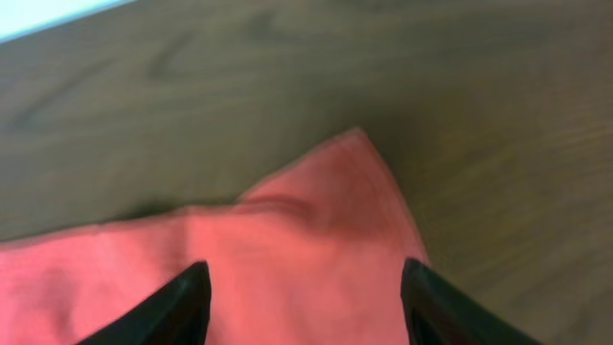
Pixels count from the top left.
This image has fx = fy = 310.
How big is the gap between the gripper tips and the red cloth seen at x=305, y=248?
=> 10.8 centimeters
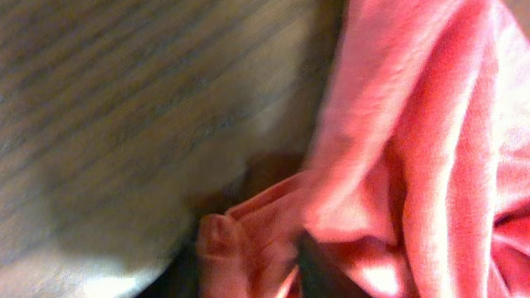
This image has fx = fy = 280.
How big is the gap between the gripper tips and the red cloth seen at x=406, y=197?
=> 5.5 centimeters
